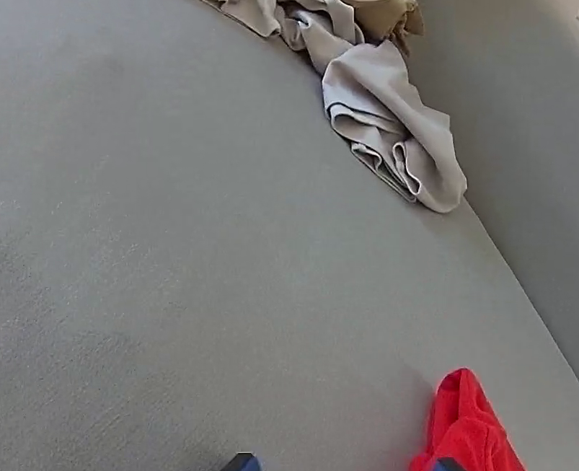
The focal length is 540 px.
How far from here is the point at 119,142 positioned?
0.21m

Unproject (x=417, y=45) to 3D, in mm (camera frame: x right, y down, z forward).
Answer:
(156, -251, 652)

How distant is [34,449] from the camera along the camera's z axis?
12.6cm

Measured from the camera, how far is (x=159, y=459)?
14.3 cm

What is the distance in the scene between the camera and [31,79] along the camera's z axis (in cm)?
19.5

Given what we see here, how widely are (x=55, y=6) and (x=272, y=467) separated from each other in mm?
241

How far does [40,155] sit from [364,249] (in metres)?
0.22

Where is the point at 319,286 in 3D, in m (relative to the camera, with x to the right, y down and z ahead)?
(0.015, 0.026, 0.272)

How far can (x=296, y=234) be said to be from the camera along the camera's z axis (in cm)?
28.7

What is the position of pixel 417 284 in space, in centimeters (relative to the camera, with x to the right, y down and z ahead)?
(9.1, 3.4, 37.2)

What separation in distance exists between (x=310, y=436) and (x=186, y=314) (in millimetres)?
68

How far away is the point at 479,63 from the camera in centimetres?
63.5

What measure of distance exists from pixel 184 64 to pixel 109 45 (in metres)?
0.06

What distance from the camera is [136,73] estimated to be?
10.17 inches

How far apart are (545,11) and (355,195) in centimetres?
47.2

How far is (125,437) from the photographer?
141mm

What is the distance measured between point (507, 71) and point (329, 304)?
50.5 centimetres

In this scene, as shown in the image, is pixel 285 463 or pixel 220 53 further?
pixel 220 53

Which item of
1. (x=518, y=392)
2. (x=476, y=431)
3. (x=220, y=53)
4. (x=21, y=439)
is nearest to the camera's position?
(x=21, y=439)

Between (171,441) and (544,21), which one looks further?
(544,21)

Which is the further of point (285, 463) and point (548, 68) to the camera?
point (548, 68)

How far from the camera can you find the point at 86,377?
5.64 inches

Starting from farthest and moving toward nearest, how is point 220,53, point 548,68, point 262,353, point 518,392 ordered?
1. point 548,68
2. point 518,392
3. point 220,53
4. point 262,353
